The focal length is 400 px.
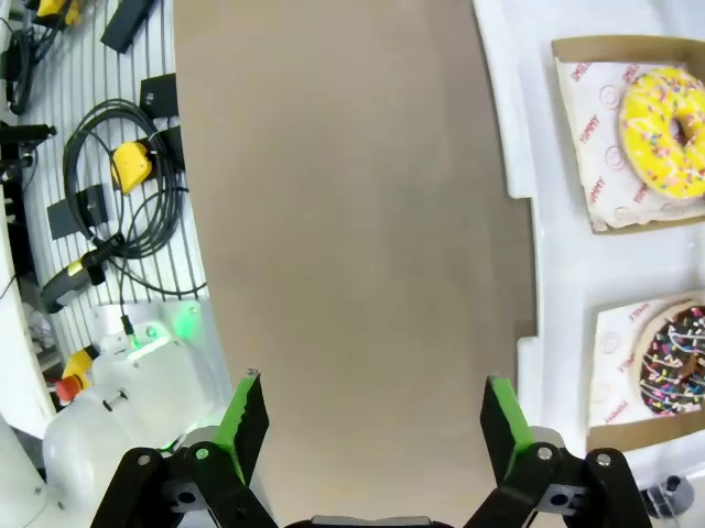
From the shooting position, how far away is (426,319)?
299 millimetres

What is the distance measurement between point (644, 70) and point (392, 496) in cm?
43.2

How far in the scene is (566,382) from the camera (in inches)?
10.68

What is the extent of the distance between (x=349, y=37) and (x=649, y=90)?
0.218 m

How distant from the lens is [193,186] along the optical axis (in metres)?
0.318

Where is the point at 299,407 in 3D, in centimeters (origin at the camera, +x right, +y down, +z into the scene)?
(-5.0, 12.2, 34.5)

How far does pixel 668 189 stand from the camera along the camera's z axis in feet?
0.677

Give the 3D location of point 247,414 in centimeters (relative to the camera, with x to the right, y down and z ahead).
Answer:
(-3.4, 4.4, 11.8)

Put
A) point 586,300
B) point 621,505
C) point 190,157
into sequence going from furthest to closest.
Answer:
point 190,157 → point 586,300 → point 621,505

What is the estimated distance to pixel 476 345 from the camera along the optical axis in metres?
0.295

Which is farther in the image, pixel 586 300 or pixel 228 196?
pixel 228 196

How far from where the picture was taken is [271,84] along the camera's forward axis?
283 millimetres

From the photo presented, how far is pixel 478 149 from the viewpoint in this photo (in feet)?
0.857

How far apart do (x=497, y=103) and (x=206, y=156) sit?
0.230m

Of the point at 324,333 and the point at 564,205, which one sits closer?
the point at 564,205

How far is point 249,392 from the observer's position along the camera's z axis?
0.412 ft

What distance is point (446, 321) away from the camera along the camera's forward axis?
296 mm

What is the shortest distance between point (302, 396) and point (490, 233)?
0.690 ft

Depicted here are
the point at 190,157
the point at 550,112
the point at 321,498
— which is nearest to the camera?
the point at 550,112

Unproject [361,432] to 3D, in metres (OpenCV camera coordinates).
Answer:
(0.007, 0.143, 0.337)

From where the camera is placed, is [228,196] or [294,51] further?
[228,196]

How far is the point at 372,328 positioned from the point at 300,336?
0.062 metres

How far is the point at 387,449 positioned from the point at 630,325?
233mm
